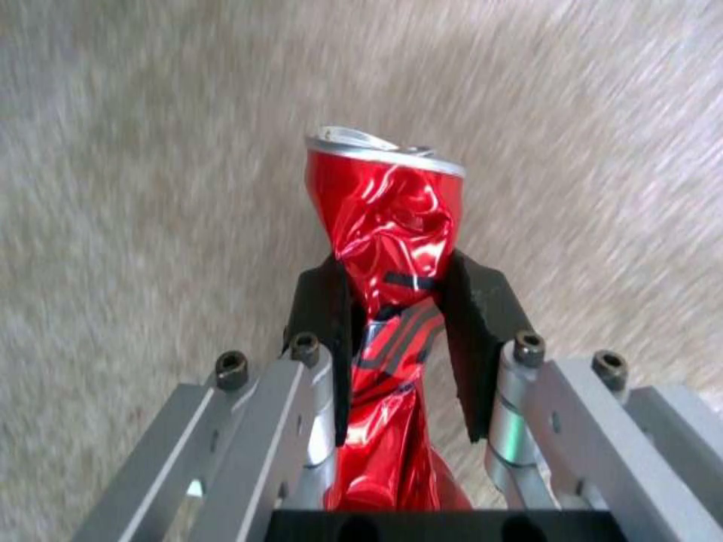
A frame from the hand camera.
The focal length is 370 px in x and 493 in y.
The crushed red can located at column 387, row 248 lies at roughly 4.5 inches from the camera.
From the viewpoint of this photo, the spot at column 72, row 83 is 7.6 inches away.
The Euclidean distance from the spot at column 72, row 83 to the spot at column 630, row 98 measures 10.7 inches.
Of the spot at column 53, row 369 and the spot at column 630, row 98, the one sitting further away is the spot at column 53, row 369.
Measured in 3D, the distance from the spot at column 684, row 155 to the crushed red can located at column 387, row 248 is 5.5 inches.
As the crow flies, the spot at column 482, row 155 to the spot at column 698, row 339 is 4.2 inches.
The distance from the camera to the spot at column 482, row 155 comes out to 6.5 inches.
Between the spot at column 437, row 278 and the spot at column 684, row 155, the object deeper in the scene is the spot at column 684, row 155.
